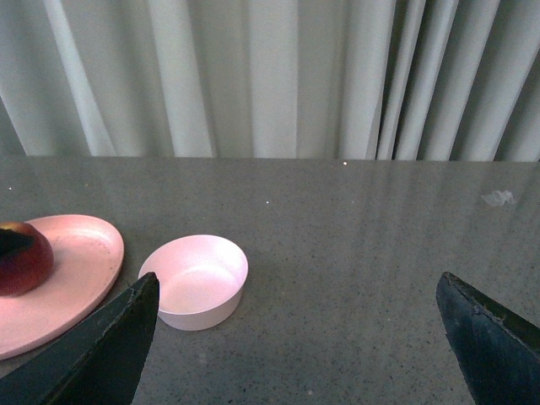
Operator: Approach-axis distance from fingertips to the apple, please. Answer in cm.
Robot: Only counting the approach direction, the apple is forward of the fingertip plane by 22.8cm.
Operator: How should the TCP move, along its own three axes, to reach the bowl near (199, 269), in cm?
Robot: Using the gripper's own axes, the move from the fingertips to the bowl near (199, 269) is 10.2cm to the left, 22.3cm down and 26.5cm forward.
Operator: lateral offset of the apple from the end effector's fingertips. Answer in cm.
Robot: Measured sideways from the fingers, the position of the apple is 29.3cm to the left.
